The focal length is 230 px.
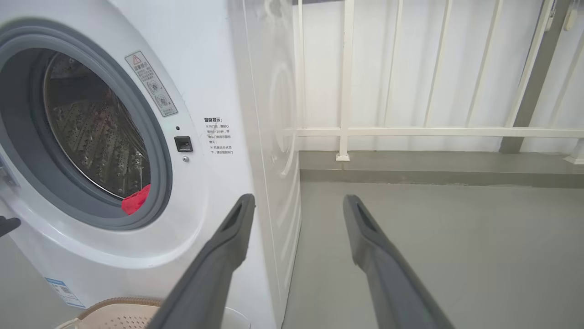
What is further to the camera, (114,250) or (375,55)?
(375,55)

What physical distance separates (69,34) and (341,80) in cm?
108.8

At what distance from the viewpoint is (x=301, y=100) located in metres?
1.199

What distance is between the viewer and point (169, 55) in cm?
24.1

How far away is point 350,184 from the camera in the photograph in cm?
114.5

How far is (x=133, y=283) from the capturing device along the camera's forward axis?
0.456 m

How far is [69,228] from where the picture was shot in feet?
1.430

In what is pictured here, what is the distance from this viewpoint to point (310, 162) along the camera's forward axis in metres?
1.220

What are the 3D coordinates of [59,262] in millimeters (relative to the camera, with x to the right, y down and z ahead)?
(-515, 182, 472)

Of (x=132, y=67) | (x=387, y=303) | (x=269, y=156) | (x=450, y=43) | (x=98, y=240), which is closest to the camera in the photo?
(x=387, y=303)

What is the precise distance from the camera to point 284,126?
510 mm

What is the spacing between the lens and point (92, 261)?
1.457 ft

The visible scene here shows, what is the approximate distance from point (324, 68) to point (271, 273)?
1070 millimetres

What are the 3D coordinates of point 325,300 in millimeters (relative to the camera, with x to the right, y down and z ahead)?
(91, 317, 588)

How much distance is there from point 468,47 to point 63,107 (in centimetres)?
149.9

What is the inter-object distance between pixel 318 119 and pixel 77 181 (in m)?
1.051

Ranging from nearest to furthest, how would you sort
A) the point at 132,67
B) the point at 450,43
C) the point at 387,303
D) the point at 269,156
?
1. the point at 387,303
2. the point at 132,67
3. the point at 269,156
4. the point at 450,43

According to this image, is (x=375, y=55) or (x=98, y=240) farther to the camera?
(x=375, y=55)

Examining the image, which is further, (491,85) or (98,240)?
(491,85)

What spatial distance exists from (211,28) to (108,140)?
627mm

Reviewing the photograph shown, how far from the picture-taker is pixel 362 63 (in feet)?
3.699

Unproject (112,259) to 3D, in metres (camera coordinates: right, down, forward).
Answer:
(-0.363, 0.159, 0.444)

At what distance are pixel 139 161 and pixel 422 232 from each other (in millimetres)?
999
